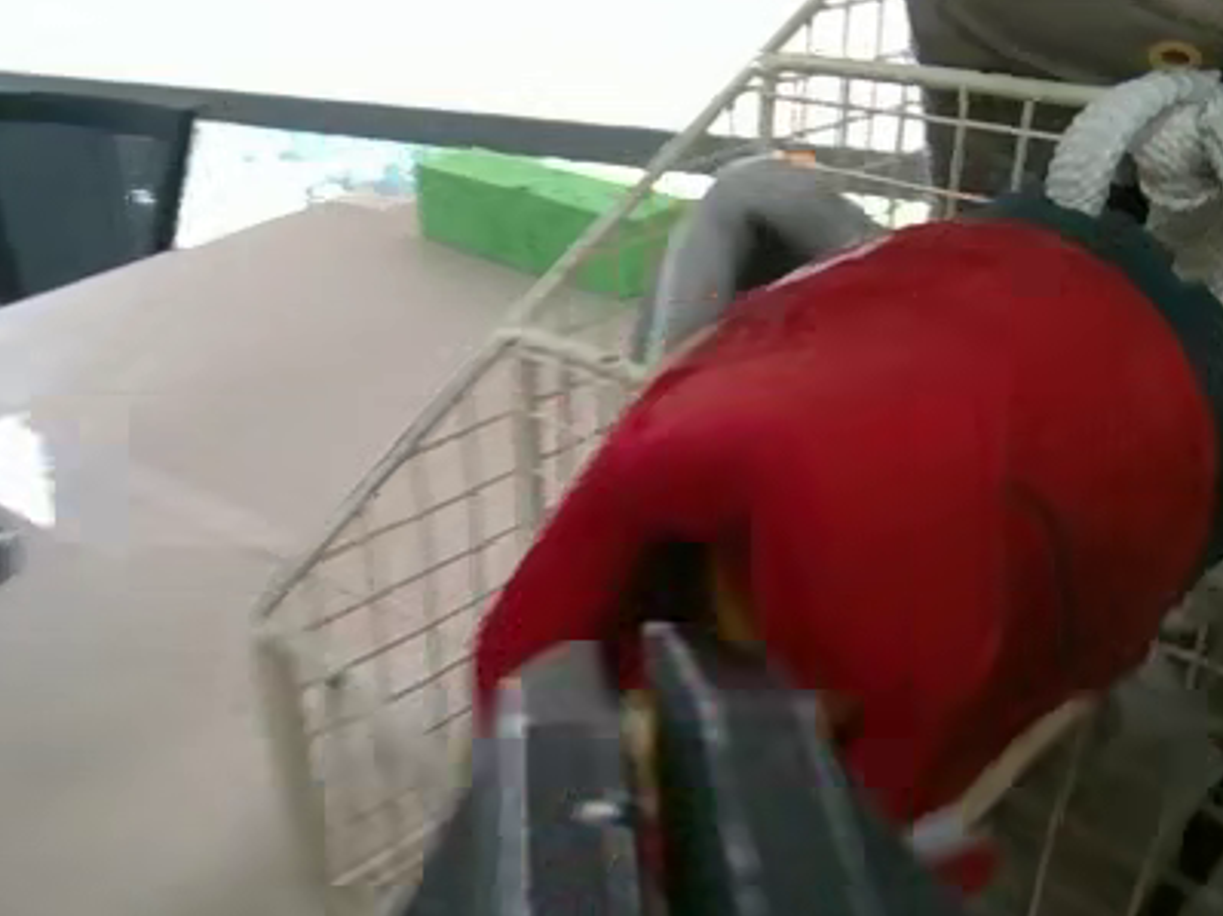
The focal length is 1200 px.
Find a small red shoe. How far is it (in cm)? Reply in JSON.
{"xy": [960, 451], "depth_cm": 10.6}
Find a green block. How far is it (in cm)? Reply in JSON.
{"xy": [504, 206], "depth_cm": 67.3}
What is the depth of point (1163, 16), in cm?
17.2
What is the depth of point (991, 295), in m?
0.118
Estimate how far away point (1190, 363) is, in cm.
12.3
